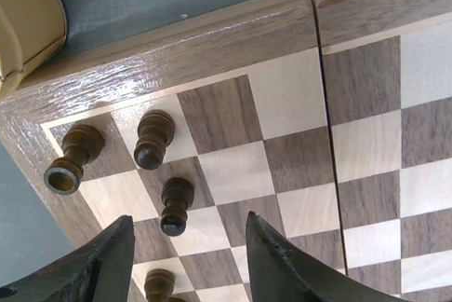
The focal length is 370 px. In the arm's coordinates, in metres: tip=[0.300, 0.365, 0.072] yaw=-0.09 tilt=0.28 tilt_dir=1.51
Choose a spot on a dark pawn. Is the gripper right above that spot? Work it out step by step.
Dark pawn: pixel (174, 205)
Spot straight below the gripper: (191, 186)
Gap right in the image ≈ -0.007 m
Gap up in the image ≈ -0.002 m
Image right, in the arm's axes = (cos(yaw), sin(yaw)) = (cos(-0.09), sin(-0.09)) = (0.996, -0.090)
Image up, in the arm's axes = (-sin(yaw), cos(yaw)) = (0.090, 0.996)
Move = gap right × image right + gap up × image up = -0.007 × (0.996, -0.090) + (-0.002) × (0.090, 0.996) = (-0.007, -0.001) m
New position = tip + move = (0.300, 0.365) + (-0.007, -0.001) = (0.293, 0.364) m
Length of the move = √((-0.007)² + (-0.001)²) = 0.007 m
Lined up (within 0.02 m)? 0.007 < 0.02, so yes
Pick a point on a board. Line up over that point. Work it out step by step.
Board: pixel (209, 34)
Spot straight below the gripper: (191, 186)
Gap right in the image ≈ 0.007 m
Gap up in the image ≈ 0.068 m
Image right, in the arm's axes = (cos(yaw), sin(yaw)) = (cos(-0.09), sin(-0.09)) = (0.996, -0.090)
Image up, in the arm's axes = (-sin(yaw), cos(yaw)) = (0.090, 0.996)
Move = gap right × image right + gap up × image up = 0.007 × (0.996, -0.090) + 0.068 × (0.090, 0.996) = (0.013, 0.067) m
New position = tip + move = (0.300, 0.365) + (0.013, 0.067) = (0.313, 0.432) m
Length of the move = √(0.013² + 0.067²) = 0.068 m
Lined up before moving (within 0.02 m)? 0.068 ≥ 0.02, so no
